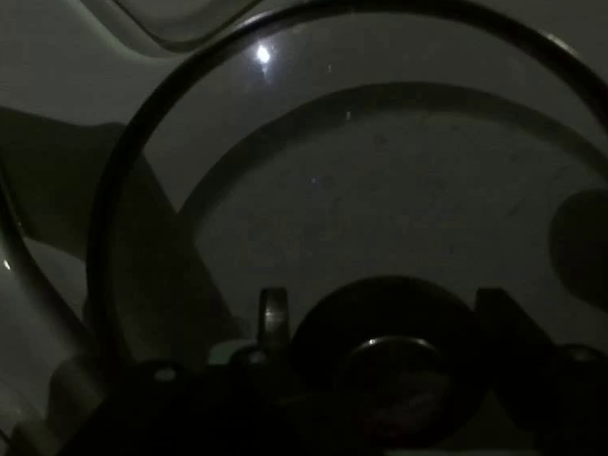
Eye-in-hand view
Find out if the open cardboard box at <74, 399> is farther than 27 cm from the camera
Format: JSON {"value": null}
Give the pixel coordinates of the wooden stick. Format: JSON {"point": null}
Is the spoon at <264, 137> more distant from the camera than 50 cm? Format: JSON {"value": null}
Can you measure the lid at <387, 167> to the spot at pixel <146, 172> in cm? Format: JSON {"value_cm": 8.9}
